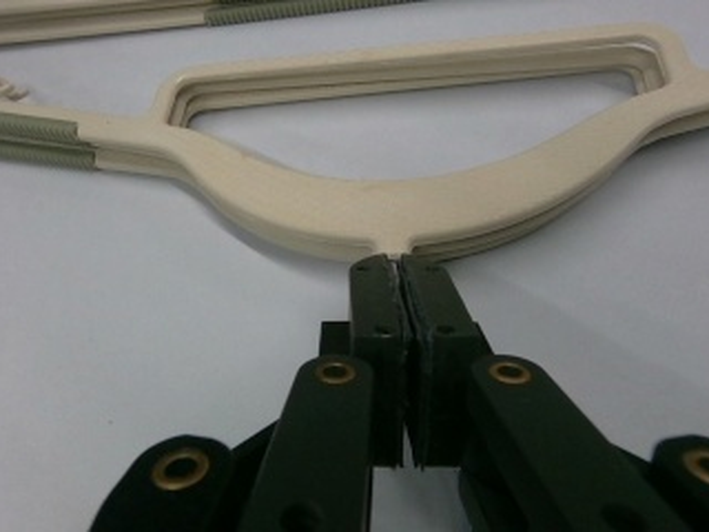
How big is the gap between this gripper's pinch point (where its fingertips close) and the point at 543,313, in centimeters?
3.7

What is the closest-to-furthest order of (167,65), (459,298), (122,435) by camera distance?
(459,298)
(122,435)
(167,65)

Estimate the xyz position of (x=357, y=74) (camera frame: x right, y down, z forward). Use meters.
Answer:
(0.001, -0.062, 0.156)

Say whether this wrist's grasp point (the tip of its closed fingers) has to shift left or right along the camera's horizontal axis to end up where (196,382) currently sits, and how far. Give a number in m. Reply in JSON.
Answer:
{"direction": "left", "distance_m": 0.048}

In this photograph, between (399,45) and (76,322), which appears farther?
(399,45)

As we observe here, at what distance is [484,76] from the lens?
0.153m

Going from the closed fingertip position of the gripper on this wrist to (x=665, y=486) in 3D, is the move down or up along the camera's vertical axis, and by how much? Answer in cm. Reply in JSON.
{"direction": "down", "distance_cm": 1.9}

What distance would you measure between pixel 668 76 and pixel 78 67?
0.681 ft

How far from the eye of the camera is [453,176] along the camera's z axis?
10.8cm

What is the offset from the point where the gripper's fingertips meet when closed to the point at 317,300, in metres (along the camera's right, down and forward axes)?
(-0.018, 0.002, 0.011)

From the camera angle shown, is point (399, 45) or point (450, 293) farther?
point (399, 45)

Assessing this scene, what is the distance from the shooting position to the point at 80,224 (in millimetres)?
151

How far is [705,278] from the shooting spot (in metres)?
0.113

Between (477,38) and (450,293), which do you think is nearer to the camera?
(450,293)

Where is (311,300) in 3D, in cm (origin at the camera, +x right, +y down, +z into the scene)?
(-1.1, 0.9, 12.5)

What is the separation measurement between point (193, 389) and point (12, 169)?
0.376 ft

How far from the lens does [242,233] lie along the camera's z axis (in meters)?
0.140

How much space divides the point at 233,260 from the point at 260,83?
0.213ft

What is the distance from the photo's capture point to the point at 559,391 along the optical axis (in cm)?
6.4

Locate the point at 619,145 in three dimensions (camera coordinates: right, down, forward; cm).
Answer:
(5.7, -2.6, 10.4)

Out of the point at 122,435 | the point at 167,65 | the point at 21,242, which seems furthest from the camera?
the point at 167,65

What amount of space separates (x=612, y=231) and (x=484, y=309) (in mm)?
40

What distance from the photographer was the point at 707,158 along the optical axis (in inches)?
5.05

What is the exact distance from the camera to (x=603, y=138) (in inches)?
4.17

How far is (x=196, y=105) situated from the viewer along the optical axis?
6.52 inches

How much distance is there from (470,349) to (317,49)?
5.55 inches

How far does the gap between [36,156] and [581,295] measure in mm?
177
